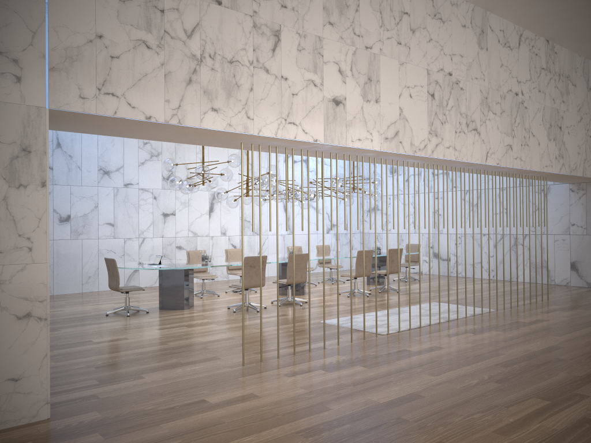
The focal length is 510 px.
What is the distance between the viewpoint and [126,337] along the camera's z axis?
7114 millimetres

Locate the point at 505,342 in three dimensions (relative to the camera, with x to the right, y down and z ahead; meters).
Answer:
(2.71, 1.56, 6.61)

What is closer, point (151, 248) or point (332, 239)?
point (151, 248)

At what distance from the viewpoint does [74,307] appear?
32.3ft

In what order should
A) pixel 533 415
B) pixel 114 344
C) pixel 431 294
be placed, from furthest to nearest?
1. pixel 431 294
2. pixel 114 344
3. pixel 533 415

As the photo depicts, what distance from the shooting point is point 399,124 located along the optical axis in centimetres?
689

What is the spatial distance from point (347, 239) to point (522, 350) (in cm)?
1140

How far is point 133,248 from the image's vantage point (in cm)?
1276

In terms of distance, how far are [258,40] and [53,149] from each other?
8003 millimetres

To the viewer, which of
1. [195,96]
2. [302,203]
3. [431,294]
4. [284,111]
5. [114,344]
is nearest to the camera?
[195,96]

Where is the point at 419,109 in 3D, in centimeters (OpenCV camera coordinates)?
(174, -157, 717)

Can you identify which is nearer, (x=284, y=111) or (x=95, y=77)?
(x=95, y=77)

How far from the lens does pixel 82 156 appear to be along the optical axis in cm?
1200

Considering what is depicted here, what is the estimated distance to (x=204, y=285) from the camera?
11229mm

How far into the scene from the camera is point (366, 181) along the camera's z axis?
1767 centimetres

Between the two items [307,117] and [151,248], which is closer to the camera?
[307,117]

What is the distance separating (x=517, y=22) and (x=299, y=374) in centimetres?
723

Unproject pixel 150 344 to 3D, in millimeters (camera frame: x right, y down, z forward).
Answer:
(-1879, 1601, 6651)

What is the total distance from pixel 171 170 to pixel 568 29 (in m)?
7.73

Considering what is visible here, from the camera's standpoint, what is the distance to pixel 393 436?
3706 mm

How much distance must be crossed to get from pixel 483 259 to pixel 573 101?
5.23 meters

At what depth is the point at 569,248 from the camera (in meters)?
12.5

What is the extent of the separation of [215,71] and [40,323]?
2821 mm
